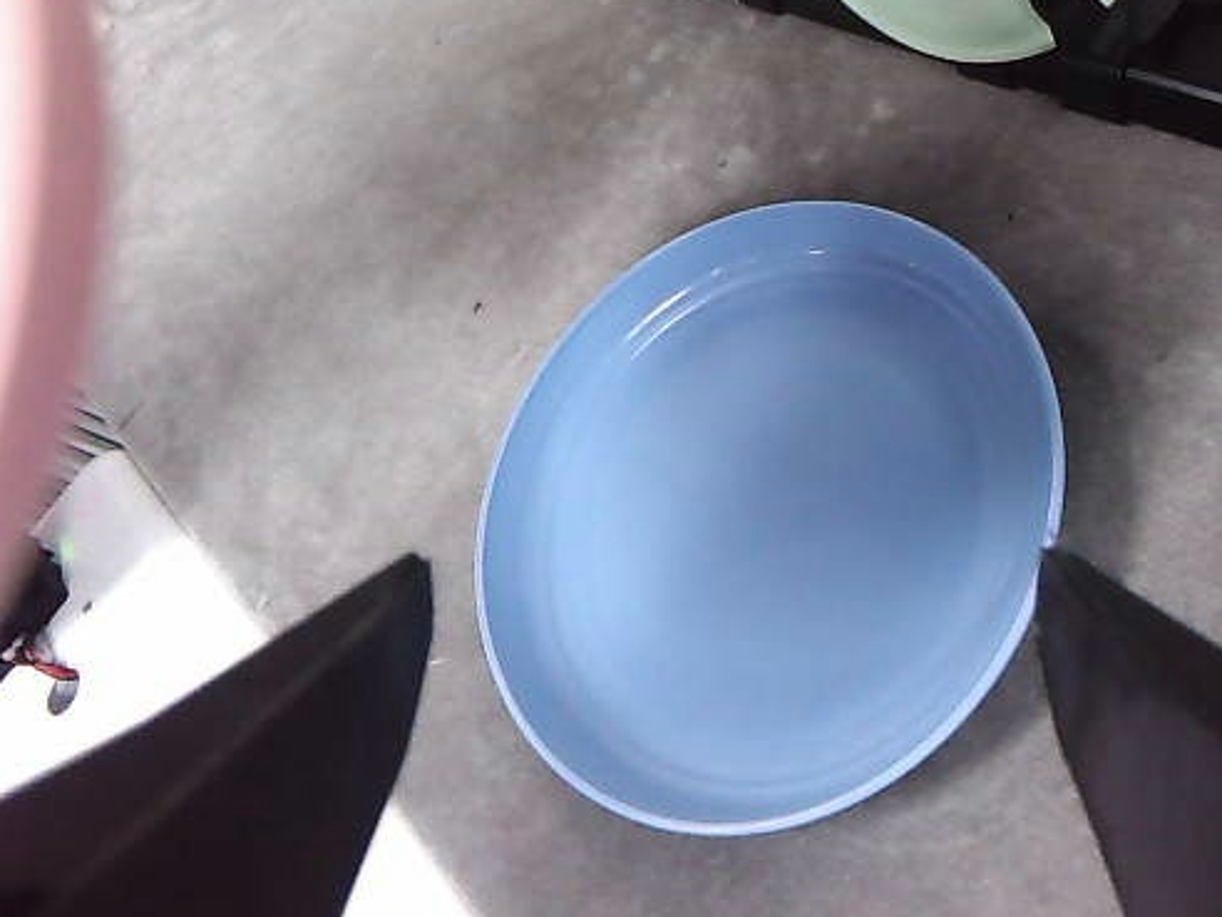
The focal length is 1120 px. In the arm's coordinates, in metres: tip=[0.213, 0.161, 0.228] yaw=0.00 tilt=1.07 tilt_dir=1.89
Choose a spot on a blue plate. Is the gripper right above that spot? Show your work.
Blue plate: at (773, 510)
Spot straight below the gripper: (1146, 872)
Gap right in the image ≈ -0.091 m
Gap up in the image ≈ 0.108 m
Image right, in the arm's axes = (cos(yaw), sin(yaw)) = (cos(0.00), sin(0.00)) = (1.000, 0.000)
Image up, in the arm's axes = (-sin(yaw), cos(yaw)) = (0.000, 1.000)
Move = gap right * image right + gap up * image up = -0.091 * (1.000, 0.000) + 0.108 * (0.000, 1.000) = (-0.091, 0.108) m
Goal = tip + move = (0.213, 0.161) + (-0.091, 0.108) = (0.122, 0.269) m
Length of the move = sqrt((-0.091)^2 + 0.108^2) = 0.141 m
Lined up (within 0.02 m)? 0.141 >= 0.02, so no
